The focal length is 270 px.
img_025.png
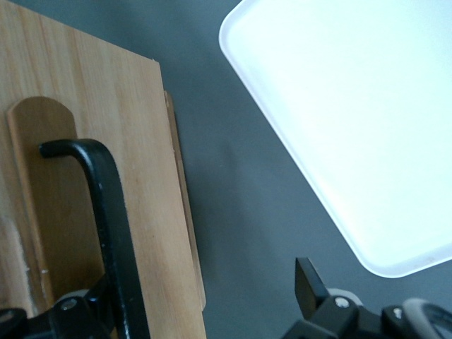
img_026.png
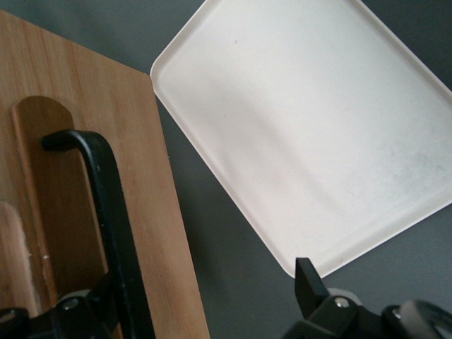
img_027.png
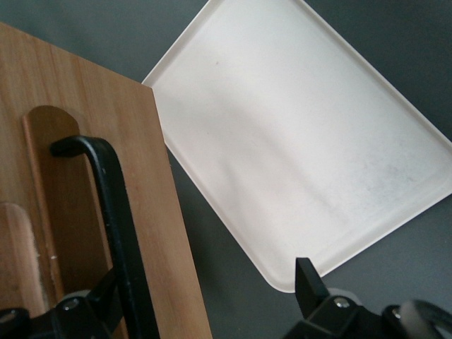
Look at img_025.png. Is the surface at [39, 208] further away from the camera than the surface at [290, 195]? Nope
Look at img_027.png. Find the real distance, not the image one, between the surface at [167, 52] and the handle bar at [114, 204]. Roughly 360 mm
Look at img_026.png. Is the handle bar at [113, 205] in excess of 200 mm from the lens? Nope
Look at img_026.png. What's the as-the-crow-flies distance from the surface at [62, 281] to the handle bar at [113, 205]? Roughly 48 mm
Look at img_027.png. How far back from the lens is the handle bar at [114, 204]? Roughly 118 mm
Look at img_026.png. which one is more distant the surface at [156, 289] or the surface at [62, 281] The surface at [156, 289]
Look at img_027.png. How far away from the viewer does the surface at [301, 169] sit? Roughly 354 mm
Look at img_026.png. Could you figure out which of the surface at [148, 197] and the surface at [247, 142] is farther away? The surface at [247, 142]
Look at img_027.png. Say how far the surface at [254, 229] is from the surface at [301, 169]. Roughly 106 mm
